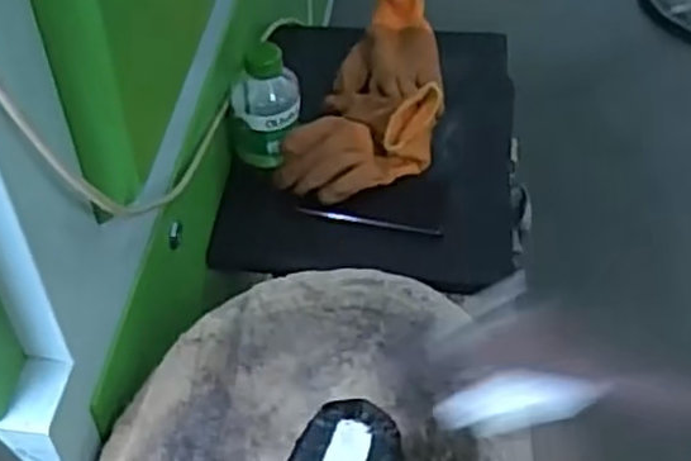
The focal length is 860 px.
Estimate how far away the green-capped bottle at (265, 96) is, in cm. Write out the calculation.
Endpoints: (265, 41), (265, 168)
Physical span ~ 13.1 cm
Span in pixels = 168 - 41 = 127 px
Depth = focal length * physical span / span in pixels = 860 * 13.1 / 127 = 88.7 cm
